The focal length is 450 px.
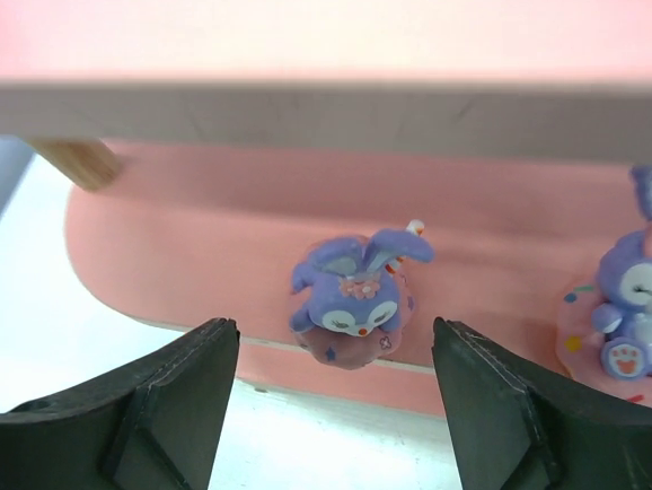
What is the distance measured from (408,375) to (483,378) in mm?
265

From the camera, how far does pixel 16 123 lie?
0.086m

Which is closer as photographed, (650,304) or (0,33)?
(0,33)

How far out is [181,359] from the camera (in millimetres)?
104

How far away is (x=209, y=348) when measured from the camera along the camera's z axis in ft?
0.384

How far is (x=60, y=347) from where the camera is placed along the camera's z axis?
0.456 meters

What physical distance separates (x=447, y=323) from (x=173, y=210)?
0.598ft

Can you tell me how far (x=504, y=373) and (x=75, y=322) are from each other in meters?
0.484

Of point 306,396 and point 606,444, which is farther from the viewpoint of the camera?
point 306,396

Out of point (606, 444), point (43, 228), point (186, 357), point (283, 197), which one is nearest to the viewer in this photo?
point (606, 444)

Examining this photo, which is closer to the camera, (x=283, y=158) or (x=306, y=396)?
(x=283, y=158)

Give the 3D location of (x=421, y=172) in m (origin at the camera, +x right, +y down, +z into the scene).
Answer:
(0.051, -0.039, 0.237)

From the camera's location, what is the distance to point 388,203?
231 mm

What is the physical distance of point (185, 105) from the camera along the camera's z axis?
7.1 centimetres

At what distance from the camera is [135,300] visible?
0.234m

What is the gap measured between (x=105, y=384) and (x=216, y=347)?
1.47 inches

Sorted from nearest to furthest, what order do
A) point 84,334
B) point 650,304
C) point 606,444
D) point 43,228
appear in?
point 606,444 → point 650,304 → point 84,334 → point 43,228

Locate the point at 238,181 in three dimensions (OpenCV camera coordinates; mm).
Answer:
(-50, -37, 258)

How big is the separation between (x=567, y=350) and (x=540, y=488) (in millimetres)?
114

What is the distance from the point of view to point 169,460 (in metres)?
0.092

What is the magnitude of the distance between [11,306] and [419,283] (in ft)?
1.593

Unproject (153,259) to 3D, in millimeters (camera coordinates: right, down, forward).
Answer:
(-94, 8, 244)

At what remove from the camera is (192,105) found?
2.80 inches
